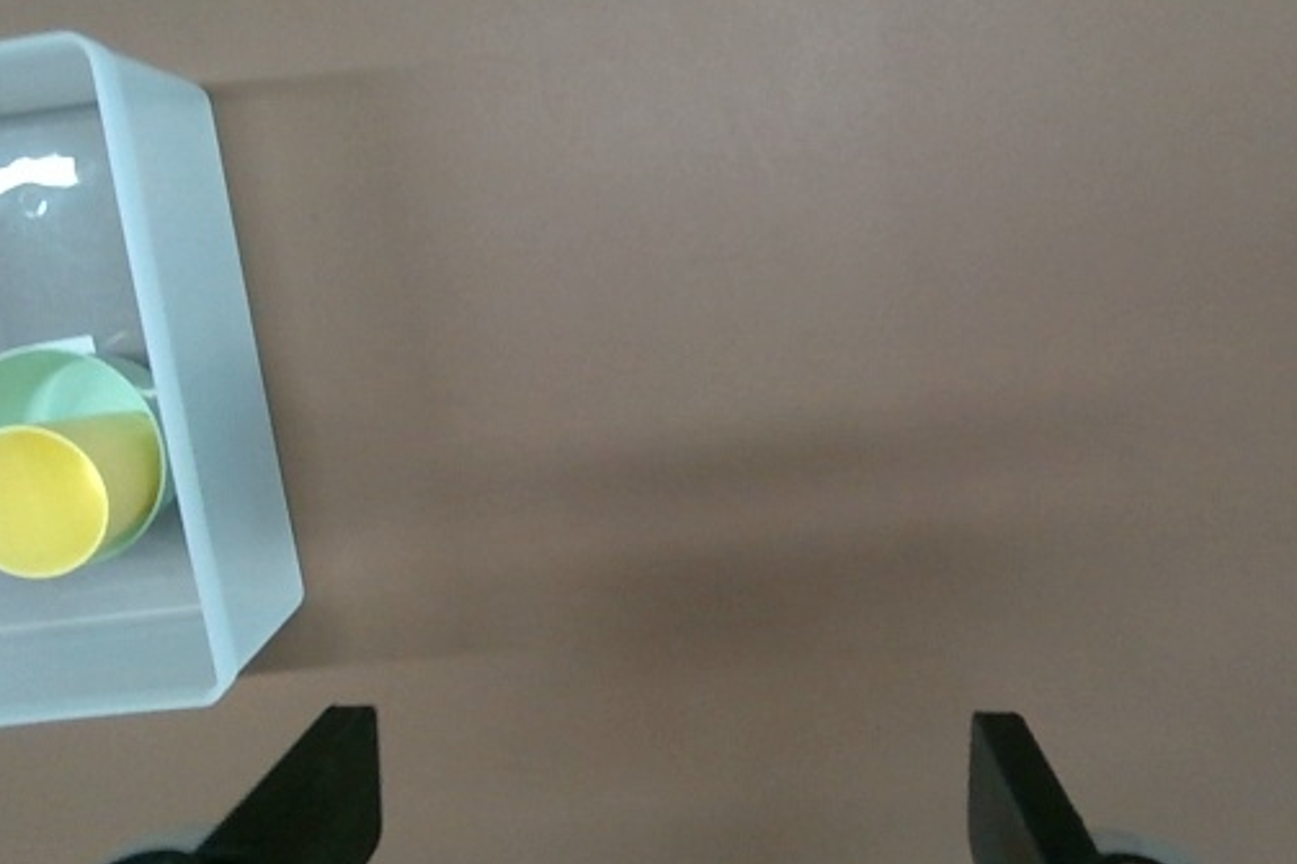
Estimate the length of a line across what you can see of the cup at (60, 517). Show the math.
Real span ≈ 7.5 cm
Opposite edges: (49, 423), (67, 571)
Apparent span = √((67 − 49)² + (571 − 423)²) = 149 px
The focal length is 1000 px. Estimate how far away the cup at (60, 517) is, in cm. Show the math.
Depth = focal length × real span / apparent span = 1000 × 7.5 / 149 = 50.3 cm
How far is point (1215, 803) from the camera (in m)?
0.58
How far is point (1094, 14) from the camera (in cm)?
52.3
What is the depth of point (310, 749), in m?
0.13
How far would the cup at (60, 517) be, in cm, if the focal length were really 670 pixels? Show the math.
Depth = focal length × real span / apparent span = 670 × 7.5 / 149 = 33.7 cm
